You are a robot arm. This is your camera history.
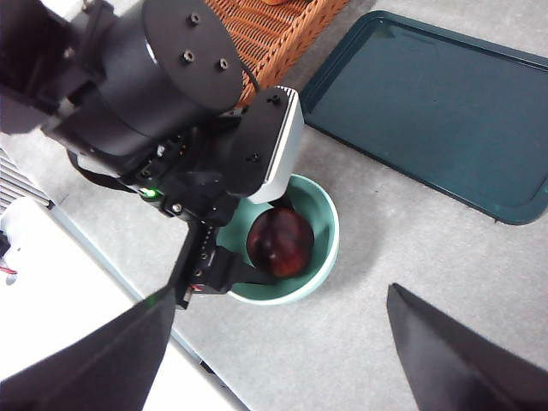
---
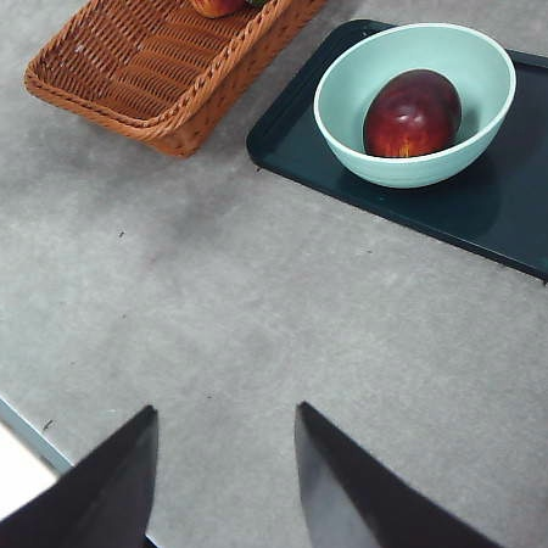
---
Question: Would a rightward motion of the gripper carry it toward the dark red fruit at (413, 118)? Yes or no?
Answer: Yes.

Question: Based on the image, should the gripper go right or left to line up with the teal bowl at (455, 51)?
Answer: right

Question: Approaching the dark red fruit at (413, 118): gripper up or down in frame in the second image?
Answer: up

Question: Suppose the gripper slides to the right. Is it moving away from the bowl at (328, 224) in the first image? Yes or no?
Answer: No.

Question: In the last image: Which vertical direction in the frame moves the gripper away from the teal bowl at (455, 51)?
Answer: down

